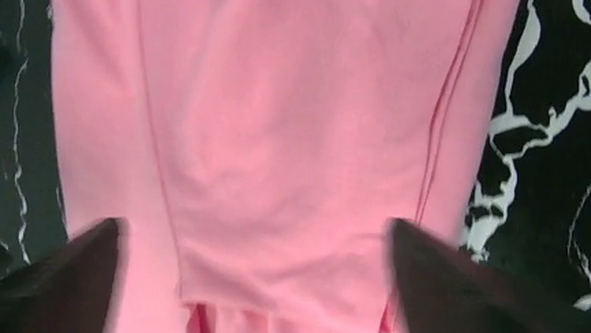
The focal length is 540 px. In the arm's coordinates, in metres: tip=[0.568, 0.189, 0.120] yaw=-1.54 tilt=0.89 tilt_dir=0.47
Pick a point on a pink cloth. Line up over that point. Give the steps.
Pink cloth: pixel (283, 25)
Spot straight below the gripper: (359, 189)
Error right in the picture ≈ -0.035 m
Error up in the picture ≈ 0.072 m
Picture right, in the arm's axes = (cos(yaw), sin(yaw)) = (cos(-1.54), sin(-1.54)) = (0.031, -1.000)
Picture up, in the arm's axes = (-sin(yaw), cos(yaw)) = (1.000, 0.031)
Move = error right × picture right + error up × picture up = -0.035 × (0.031, -1.000) + 0.072 × (1.000, 0.031) = (0.071, 0.037) m
Target = tip + move = (0.568, 0.189) + (0.071, 0.037) = (0.639, 0.226) m
Distance to move = √(0.071² + 0.037²) = 0.080 m
Lined up to begin with (within 0.02 m)? 0.080 ≥ 0.02, so no
